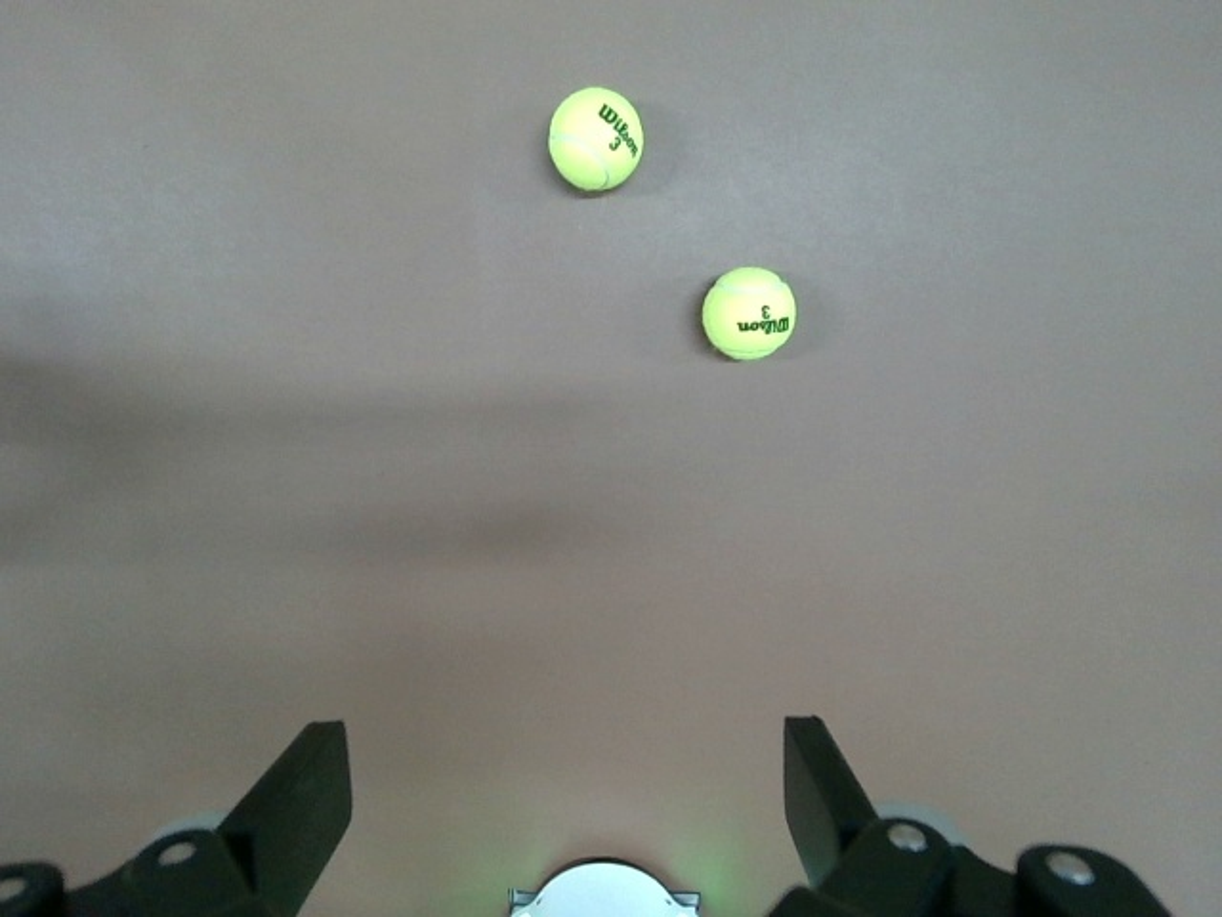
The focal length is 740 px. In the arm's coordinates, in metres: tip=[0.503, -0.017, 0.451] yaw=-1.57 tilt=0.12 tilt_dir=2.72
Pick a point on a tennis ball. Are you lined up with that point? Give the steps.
Tennis ball: pixel (596, 138)
Going straight down, the gripper lands at: (622, 411)
Error right in the picture: about -0.014 m
Error up in the picture: about 0.199 m
Picture right, in the arm's axes = (cos(yaw), sin(yaw)) = (cos(-1.57), sin(-1.57)) = (0.001, -1.000)
Picture up, in the arm's axes = (-sin(yaw), cos(yaw)) = (1.000, 0.001)
Move = error right * picture right + error up * picture up = -0.014 * (0.001, -1.000) + 0.199 * (1.000, 0.001) = (0.199, 0.014) m
Target = tip + move = (0.503, -0.017) + (0.199, 0.014) = (0.702, -0.003) m
Length of the move = sqrt(0.199^2 + 0.014^2) = 0.199 m
Lined up (within 0.02 m)? 0.199 >= 0.02, so no
